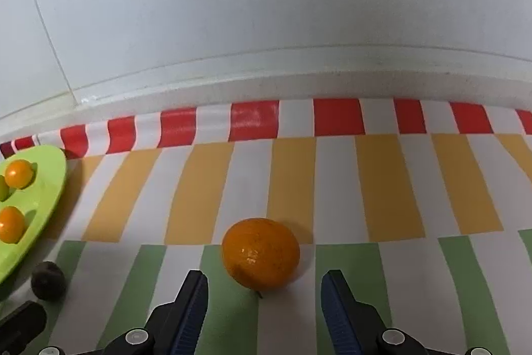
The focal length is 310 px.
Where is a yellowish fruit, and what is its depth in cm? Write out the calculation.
Position in the image: (258, 249)
Endpoints: (221, 254), (299, 254)
Apparent size = 299 − 221 = 78 px
Physical size ≈ 4.0 cm
Distance = focal length × physical size / apparent size = 310 × 4.0 / 78 = 15.9 cm
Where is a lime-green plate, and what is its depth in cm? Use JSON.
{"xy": [37, 194], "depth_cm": 25.2}
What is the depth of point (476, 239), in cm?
16.6
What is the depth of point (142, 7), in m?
0.226
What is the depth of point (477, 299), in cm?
13.9
